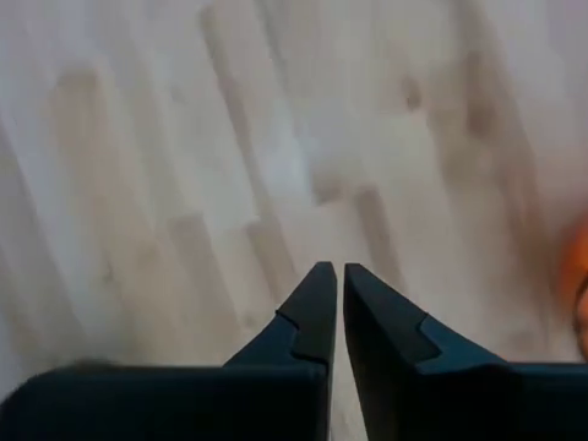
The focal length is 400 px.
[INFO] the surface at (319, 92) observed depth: 27 cm.
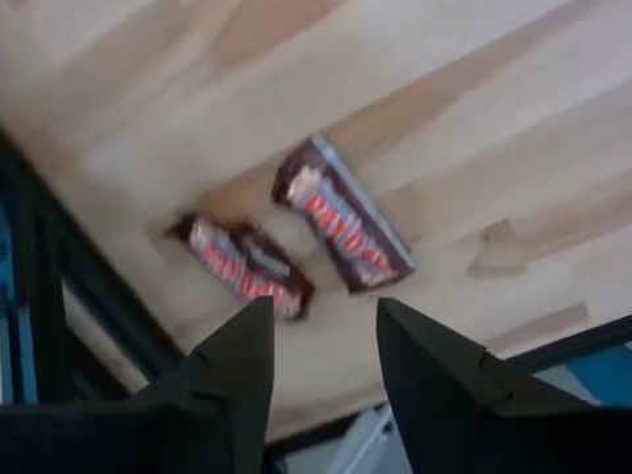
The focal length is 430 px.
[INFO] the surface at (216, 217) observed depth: 24 cm.
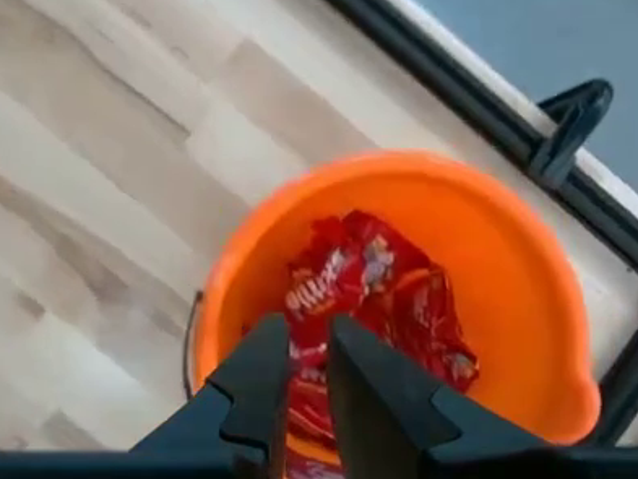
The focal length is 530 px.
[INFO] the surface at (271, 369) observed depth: 8 cm.
